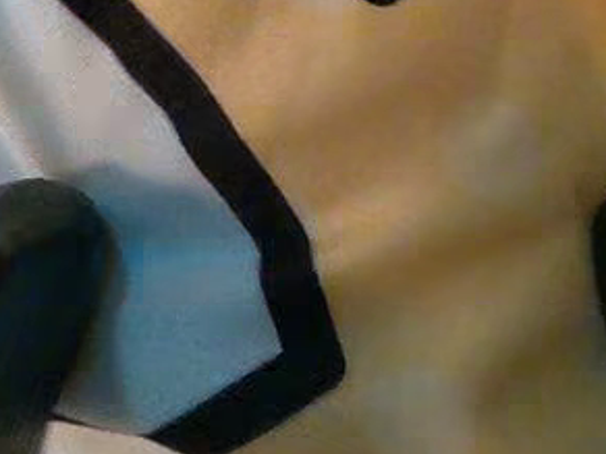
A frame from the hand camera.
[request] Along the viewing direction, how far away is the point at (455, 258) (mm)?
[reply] 100 mm
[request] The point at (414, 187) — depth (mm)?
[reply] 97 mm
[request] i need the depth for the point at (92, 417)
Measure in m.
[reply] 0.109 m
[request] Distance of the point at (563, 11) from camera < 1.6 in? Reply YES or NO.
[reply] NO
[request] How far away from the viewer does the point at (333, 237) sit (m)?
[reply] 0.099 m
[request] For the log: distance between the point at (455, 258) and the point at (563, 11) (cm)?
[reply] 3.1 cm
